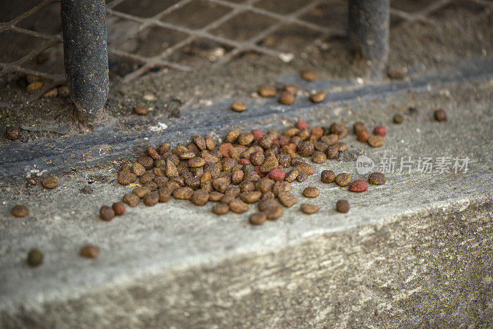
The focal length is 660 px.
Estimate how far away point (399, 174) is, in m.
0.459
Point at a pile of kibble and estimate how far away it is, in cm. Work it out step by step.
Position in the image: (243, 169)
Endpoints: (102, 206), (381, 145)
Size in pixels = √((381 − 102)² + (206 − 145)²) = 286 px
Physical size ≈ 19.5 cm
Distance from the camera = focal length × physical size / size in pixels = 660 × 19.5 / 286 = 45.0 cm
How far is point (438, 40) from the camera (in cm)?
59.1
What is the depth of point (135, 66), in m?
0.544
